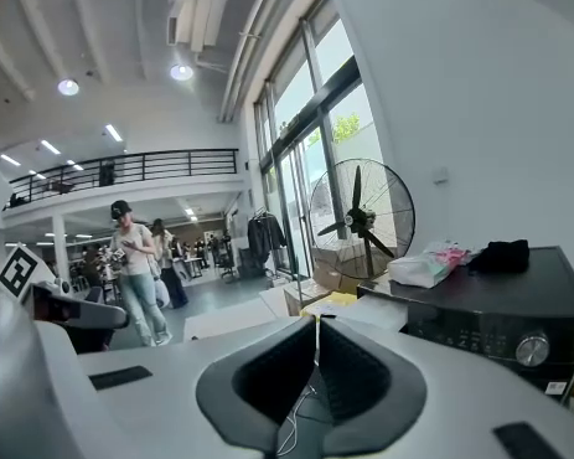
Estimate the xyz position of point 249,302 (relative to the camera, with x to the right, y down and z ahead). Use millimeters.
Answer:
(-618, 1167, 2968)

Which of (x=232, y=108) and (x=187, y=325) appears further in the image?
(x=232, y=108)

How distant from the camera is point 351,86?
1.77m

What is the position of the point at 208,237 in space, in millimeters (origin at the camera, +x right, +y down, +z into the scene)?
(-2226, 235, 5283)

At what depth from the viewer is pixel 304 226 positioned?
10.135ft

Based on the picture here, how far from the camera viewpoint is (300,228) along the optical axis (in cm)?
320.3

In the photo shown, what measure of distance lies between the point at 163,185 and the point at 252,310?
3.97 meters

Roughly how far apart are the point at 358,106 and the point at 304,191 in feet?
5.09

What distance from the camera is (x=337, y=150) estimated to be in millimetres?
2200

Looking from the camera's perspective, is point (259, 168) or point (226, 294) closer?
point (226, 294)

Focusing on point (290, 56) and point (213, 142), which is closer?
point (290, 56)

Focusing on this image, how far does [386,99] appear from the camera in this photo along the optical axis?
1.08 meters

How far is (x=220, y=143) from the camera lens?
201.54 inches

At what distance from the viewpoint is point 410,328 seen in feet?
1.25

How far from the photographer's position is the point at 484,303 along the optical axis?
24.2 cm

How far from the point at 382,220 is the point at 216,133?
5.53 meters

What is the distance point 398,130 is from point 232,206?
4976 mm

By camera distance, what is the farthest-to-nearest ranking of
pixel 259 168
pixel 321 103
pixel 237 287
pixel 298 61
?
pixel 259 168
pixel 237 287
pixel 298 61
pixel 321 103

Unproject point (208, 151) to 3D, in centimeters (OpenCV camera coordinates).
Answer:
(-224.9, -214.4, 498.7)

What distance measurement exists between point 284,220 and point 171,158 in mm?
3552

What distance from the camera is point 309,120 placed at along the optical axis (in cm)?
255.0

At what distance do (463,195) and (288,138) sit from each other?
2.96 m

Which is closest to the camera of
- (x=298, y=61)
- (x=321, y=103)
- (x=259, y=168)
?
(x=321, y=103)
